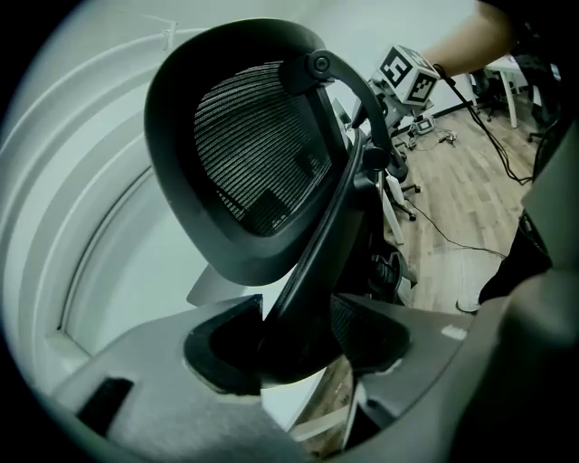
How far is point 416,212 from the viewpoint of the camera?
970 millimetres

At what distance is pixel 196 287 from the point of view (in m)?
0.554

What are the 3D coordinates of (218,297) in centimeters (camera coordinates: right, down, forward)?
(-36.4, 33.7, 59.3)

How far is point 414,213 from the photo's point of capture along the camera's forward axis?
976mm

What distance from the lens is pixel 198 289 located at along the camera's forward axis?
55.6 centimetres

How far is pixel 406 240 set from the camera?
0.922 metres

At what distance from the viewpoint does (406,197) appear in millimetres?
1112

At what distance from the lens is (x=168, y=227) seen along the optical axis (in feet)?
2.370

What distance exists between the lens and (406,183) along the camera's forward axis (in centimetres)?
120.4

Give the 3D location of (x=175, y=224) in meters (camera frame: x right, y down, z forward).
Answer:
(-0.776, -0.039, 0.749)

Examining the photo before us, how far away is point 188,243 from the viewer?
784 millimetres
